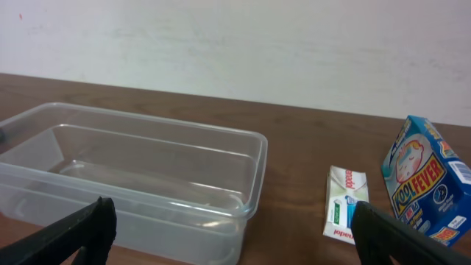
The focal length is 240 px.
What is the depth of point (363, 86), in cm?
55.8
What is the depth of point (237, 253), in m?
0.232
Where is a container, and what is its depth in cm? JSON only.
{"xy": [177, 169], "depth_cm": 34.8}
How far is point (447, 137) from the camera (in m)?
0.511
